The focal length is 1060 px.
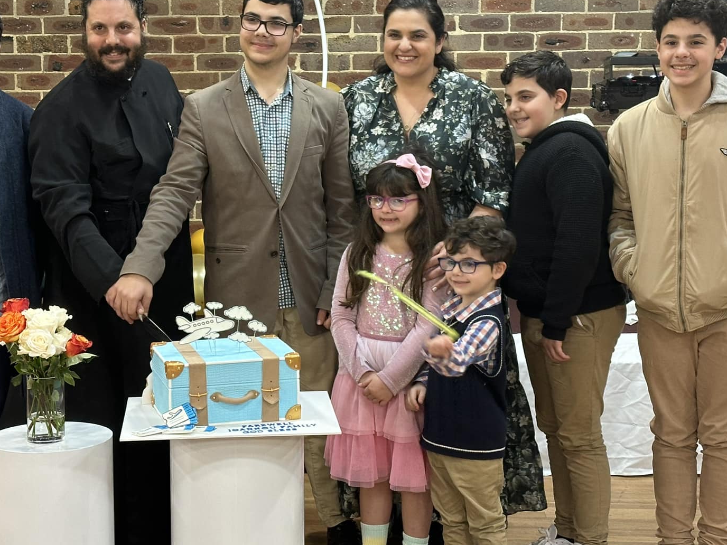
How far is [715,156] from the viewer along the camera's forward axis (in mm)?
2723

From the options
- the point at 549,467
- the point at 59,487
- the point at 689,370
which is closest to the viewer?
the point at 59,487

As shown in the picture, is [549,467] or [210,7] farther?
[210,7]

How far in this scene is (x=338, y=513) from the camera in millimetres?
3100

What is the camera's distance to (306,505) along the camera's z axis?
3689 mm

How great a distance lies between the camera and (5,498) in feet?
7.88

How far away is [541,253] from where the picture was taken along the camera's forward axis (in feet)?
9.36

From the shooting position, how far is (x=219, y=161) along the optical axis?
113 inches

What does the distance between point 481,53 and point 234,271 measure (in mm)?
2824

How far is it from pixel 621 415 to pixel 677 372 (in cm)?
107

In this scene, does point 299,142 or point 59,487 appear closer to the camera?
point 59,487

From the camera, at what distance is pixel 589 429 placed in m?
2.92

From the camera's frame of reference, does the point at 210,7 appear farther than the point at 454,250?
Yes

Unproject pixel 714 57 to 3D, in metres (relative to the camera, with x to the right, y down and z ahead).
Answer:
(0.90, -0.55, 2.74)

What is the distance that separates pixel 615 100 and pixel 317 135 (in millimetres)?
2220

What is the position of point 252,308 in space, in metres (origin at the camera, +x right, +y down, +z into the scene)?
(-0.30, 0.10, 2.90)

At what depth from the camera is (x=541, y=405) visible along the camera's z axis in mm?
3047

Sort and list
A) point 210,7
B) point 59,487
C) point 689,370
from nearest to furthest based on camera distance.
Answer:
point 59,487, point 689,370, point 210,7

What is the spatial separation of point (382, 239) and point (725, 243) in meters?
0.87

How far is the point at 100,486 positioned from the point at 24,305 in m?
0.47

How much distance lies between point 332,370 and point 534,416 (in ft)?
3.99

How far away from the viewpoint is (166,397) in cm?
239

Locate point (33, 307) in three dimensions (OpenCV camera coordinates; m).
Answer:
(-0.94, 0.10, 2.98)
